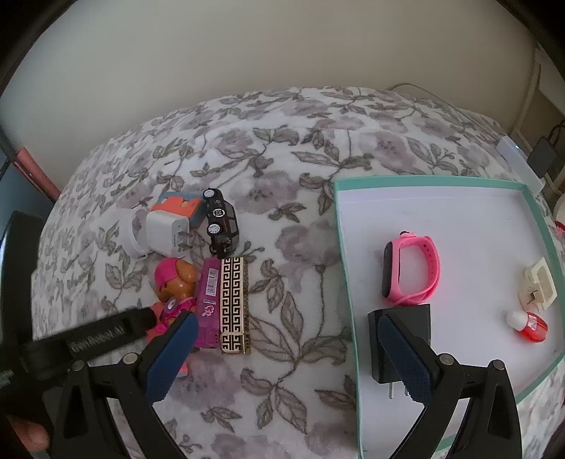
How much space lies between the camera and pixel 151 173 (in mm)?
292

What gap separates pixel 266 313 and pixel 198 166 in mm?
221

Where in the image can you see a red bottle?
(530, 323)

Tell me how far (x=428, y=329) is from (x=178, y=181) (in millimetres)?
321

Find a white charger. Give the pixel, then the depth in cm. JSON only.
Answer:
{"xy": [165, 233], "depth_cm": 18.5}

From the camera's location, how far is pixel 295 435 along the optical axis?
4.79 inches

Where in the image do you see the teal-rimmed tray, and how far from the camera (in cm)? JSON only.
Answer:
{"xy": [424, 183], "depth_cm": 17.6}

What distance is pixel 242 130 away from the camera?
11.32 inches

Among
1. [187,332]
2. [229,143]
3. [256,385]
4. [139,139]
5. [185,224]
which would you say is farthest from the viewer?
[139,139]

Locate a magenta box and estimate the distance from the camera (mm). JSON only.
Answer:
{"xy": [209, 300], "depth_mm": 162}

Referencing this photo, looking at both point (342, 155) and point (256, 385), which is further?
point (342, 155)

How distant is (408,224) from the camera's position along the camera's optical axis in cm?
18.1

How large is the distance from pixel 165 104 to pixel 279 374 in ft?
2.055

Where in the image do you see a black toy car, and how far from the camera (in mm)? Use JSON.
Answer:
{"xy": [221, 221], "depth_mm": 185}

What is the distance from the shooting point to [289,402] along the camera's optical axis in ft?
0.446

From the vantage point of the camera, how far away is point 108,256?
9.11 inches

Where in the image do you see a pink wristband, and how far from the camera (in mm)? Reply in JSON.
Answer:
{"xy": [413, 270], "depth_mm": 161}

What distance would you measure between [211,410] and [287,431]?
6.5cm

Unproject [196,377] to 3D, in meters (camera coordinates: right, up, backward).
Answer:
(-0.077, -0.111, -0.153)

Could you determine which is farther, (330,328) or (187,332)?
(330,328)

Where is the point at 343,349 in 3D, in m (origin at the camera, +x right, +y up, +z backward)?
(0.043, -0.077, -0.149)

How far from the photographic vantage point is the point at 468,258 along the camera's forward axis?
0.507 feet

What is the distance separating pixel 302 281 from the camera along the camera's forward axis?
179 mm
